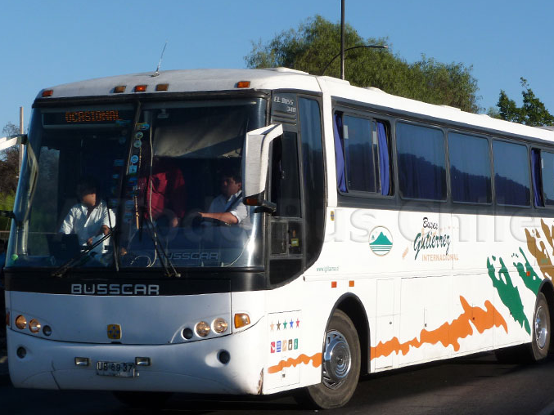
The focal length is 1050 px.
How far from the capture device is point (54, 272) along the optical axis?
965 centimetres

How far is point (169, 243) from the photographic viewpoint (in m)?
9.34

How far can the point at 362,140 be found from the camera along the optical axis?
11.4 metres

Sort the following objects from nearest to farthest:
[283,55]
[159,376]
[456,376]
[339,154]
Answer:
[159,376]
[339,154]
[456,376]
[283,55]

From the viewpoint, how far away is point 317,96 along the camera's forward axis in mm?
10591

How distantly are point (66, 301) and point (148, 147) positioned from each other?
1597 mm

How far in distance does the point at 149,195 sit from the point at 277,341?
1.76 metres

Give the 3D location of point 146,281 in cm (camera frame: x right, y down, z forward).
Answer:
(-117, 66, 934)

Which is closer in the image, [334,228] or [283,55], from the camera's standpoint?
[334,228]

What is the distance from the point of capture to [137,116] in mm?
9797

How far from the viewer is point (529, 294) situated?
15.8m

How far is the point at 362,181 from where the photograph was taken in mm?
11320

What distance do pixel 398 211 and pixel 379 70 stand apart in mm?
46956

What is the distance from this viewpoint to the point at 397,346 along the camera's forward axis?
11.9m

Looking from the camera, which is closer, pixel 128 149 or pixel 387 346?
pixel 128 149

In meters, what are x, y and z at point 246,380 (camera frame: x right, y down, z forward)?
(-0.26, 1.51, 9.16)

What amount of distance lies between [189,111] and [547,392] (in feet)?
18.8

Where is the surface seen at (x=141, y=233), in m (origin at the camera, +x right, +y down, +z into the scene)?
(-1.21, 0.23, 9.41)

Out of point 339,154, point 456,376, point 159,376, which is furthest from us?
point 456,376

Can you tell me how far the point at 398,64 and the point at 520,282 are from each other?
47.2 meters

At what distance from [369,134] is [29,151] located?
3.74 metres

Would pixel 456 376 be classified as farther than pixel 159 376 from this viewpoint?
Yes

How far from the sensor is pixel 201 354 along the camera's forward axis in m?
9.16
